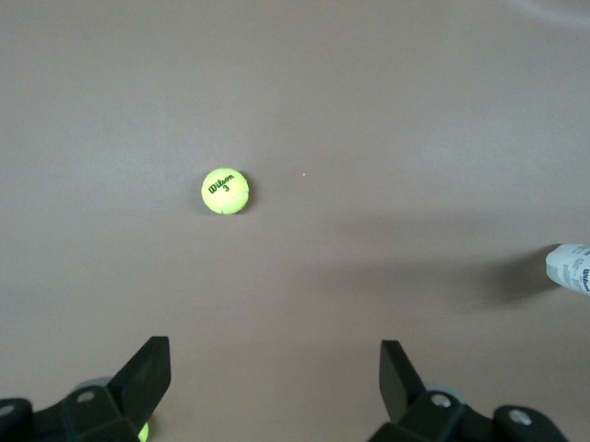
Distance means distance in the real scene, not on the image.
<question>How far does the spot at pixel column 295, row 157 sit from the spot at pixel column 449, row 306? No need to be exact. Don't use digits.</question>
<answer>thirty-six centimetres</answer>
<question>Along the viewing direction, how far away is the spot at pixel column 513, row 40? No need to be exact. Don't use digits.</question>
<answer>fifty-six centimetres</answer>
<question>How far does the camera sit from the spot at pixel column 449, row 306? No need to be exact. Don't use digits.</question>
<answer>sixty centimetres</answer>
<question>What is the distance between the camera and the spot at pixel column 295, row 157? No need to be exact. Don't use digits.</question>
<answer>fifty-seven centimetres</answer>
<question>Give me the range from the camera to the spot at pixel column 540, row 371. No need to be exact. Don't use digits.</question>
<answer>sixty-two centimetres</answer>
<question>The spot at pixel column 218, row 320: less than 20 centimetres from camera?</question>
<answer>no</answer>
